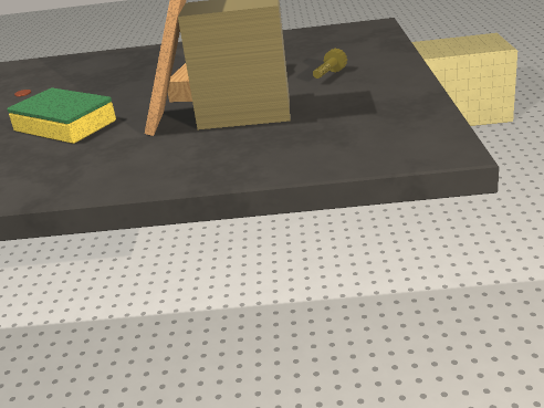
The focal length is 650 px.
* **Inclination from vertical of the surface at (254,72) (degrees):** 0
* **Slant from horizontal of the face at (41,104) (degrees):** 0
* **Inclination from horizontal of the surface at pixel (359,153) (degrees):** 0
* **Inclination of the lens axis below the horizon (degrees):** 31
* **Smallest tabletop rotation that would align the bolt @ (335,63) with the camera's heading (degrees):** 34
